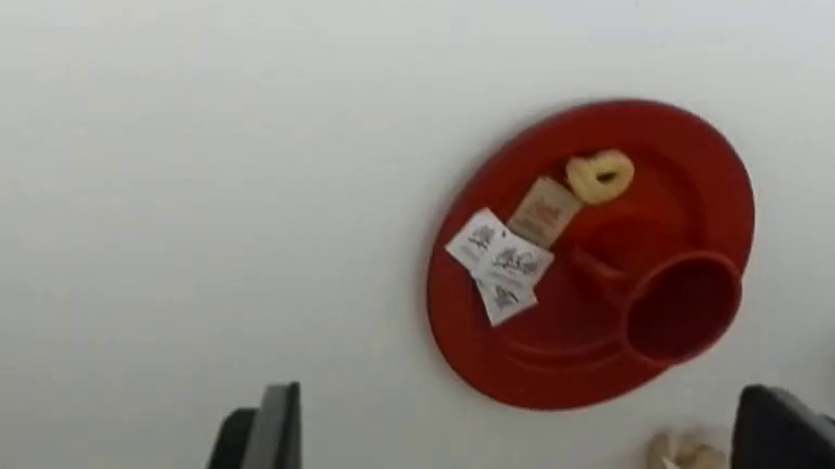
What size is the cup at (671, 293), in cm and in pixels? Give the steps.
True span: about 10.7 cm
Opposite edges: (629, 227), (706, 348)
Span in the image = sqrt((706 - 629)^2 + (348 - 227)^2) = 143 px
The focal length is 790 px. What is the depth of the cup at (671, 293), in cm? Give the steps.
Distance = focal length * true span / span in the image = 790 * 10.7 / 143 = 59.1 cm
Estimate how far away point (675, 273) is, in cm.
59.3
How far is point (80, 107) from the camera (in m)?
0.490
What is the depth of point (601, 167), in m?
0.558
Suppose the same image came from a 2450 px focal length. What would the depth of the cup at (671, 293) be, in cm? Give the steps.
Distance = focal length * true span / span in the image = 2450 * 10.7 / 143 = 183.3 cm
